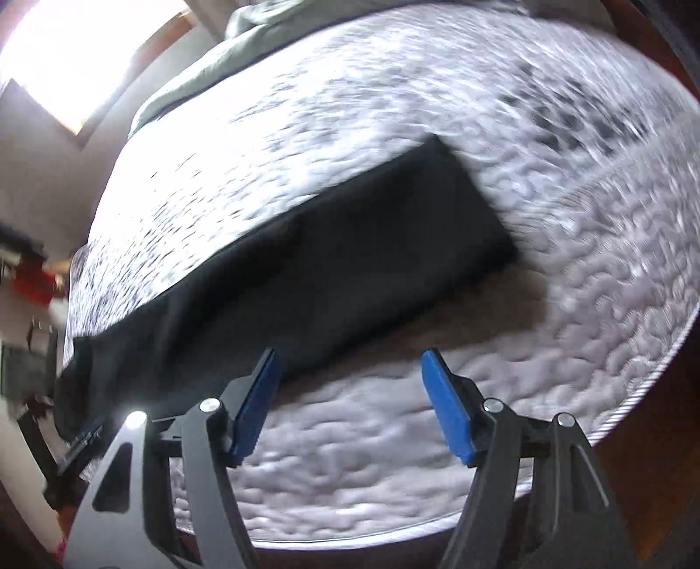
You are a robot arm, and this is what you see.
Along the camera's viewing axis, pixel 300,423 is 6.6 in out.
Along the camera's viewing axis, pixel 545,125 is 6.5 in out.
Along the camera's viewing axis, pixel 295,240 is 8.3 in out.
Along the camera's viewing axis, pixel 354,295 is 7.1 in out.
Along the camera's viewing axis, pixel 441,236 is 6.6 in out.
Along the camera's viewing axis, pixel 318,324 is 7.2 in out.
